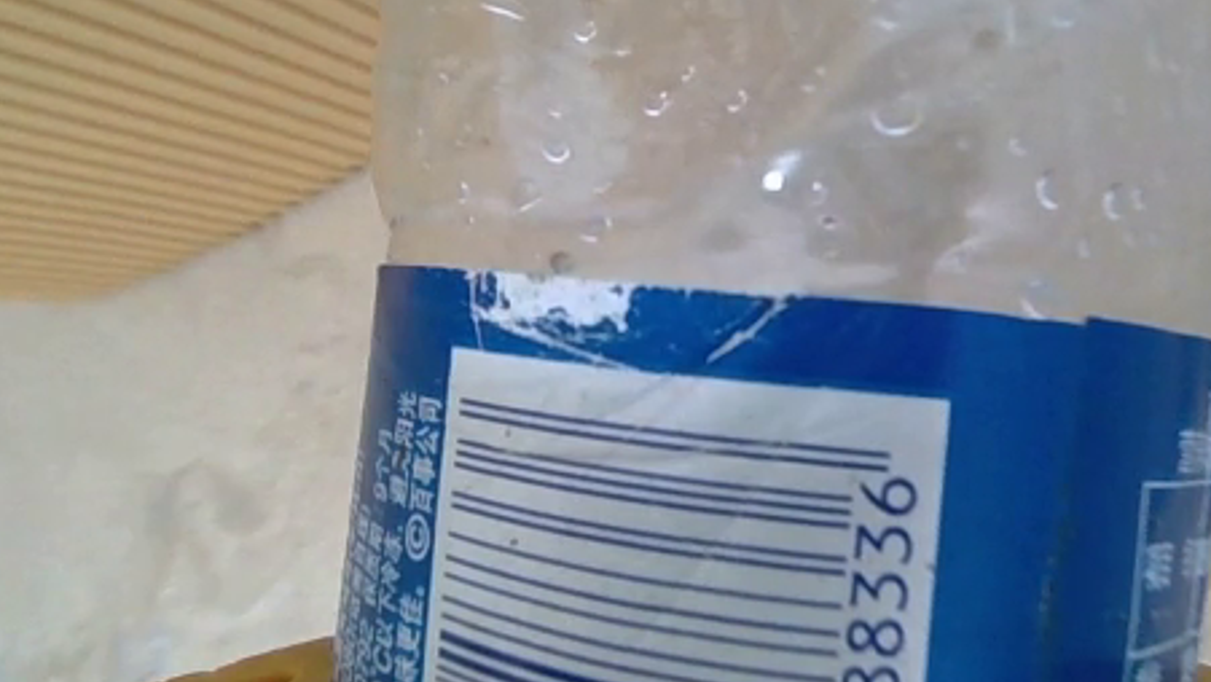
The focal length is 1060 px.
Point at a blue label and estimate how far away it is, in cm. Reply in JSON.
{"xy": [771, 618], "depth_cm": 5.0}
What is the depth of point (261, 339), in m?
0.211
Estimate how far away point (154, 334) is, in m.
0.222
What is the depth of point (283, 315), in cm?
21.0
